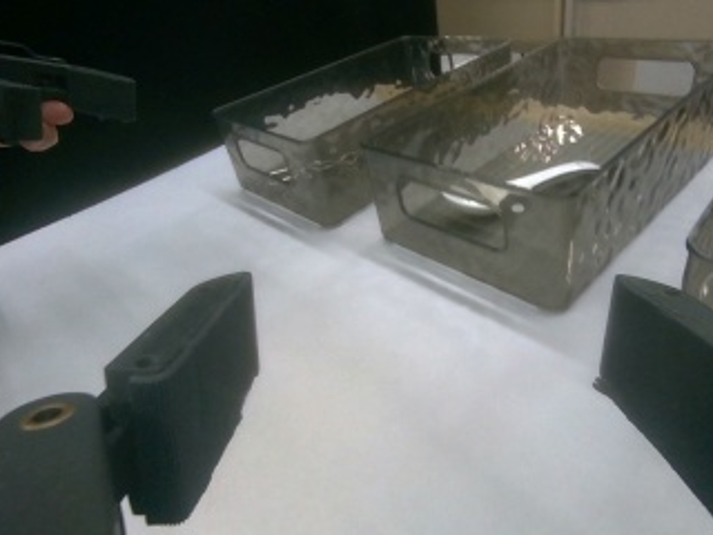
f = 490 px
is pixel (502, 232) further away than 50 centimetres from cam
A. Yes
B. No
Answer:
B
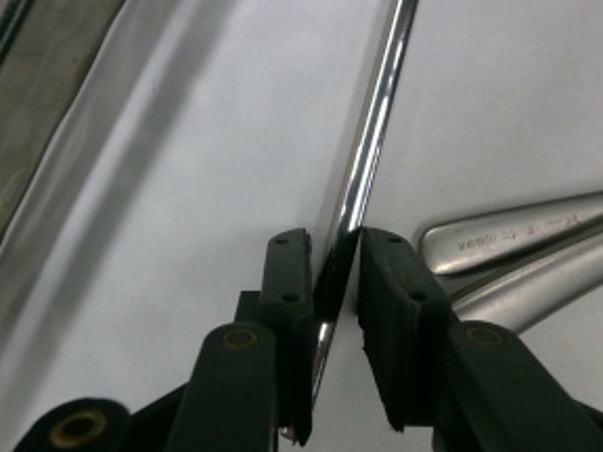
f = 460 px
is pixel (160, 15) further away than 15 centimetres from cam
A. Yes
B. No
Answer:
B
